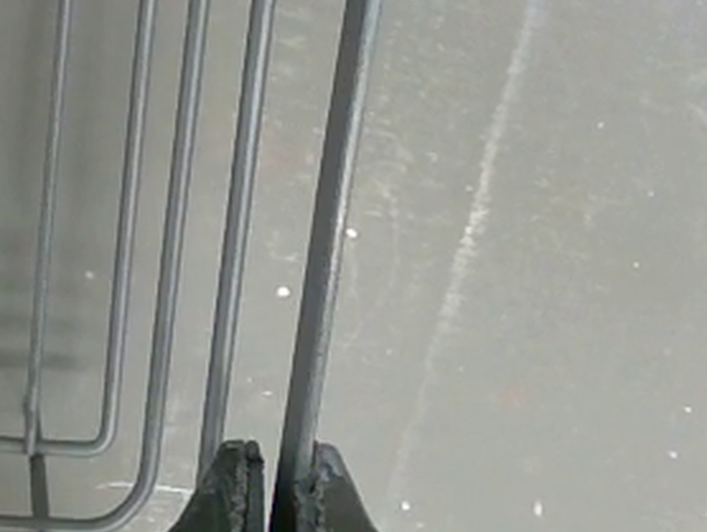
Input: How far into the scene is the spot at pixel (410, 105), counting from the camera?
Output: 23.5 centimeters
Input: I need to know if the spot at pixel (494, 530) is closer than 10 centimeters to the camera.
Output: No
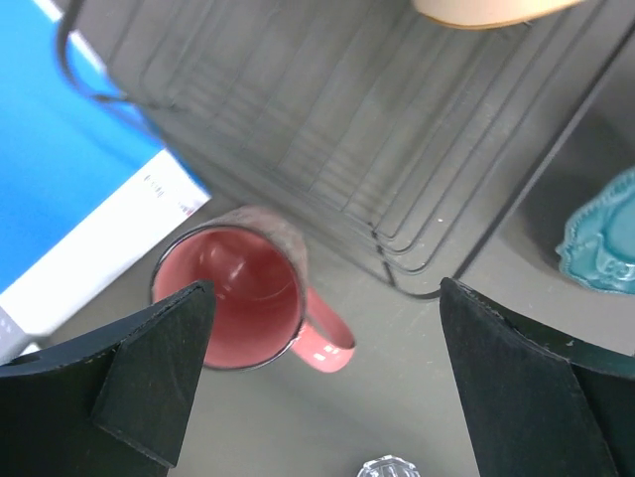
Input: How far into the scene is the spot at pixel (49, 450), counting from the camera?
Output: 6.5 centimeters
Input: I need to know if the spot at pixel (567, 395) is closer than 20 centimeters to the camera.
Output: Yes
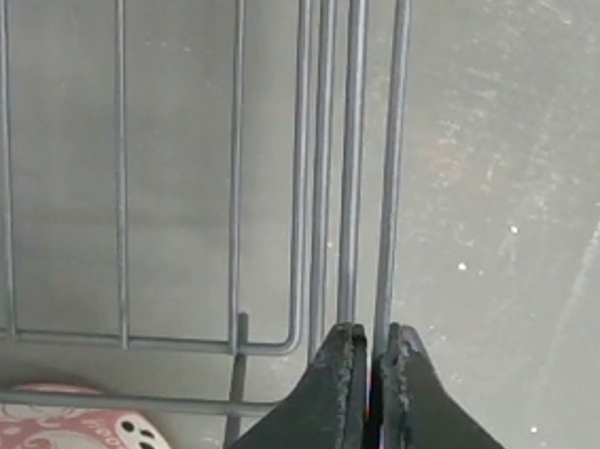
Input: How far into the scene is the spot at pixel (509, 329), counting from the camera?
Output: 27.8 centimeters
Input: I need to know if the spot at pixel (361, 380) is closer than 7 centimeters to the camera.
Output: No
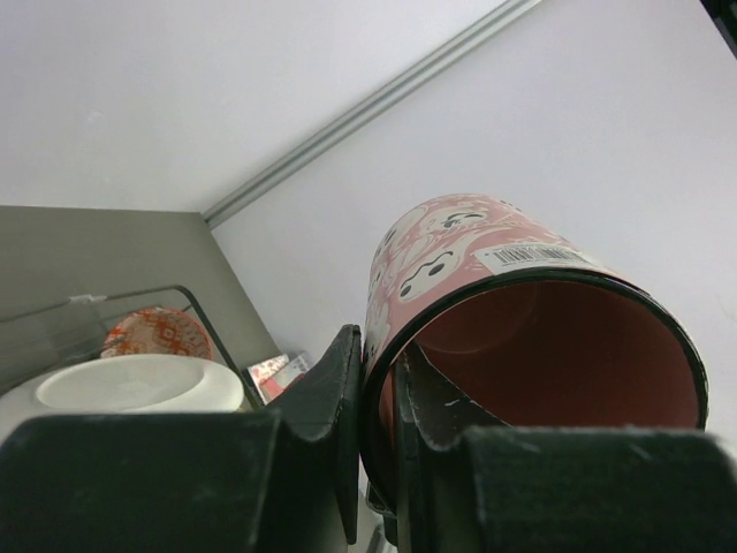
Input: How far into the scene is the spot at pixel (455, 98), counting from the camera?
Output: 80.1 centimeters
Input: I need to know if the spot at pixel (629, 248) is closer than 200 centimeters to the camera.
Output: Yes
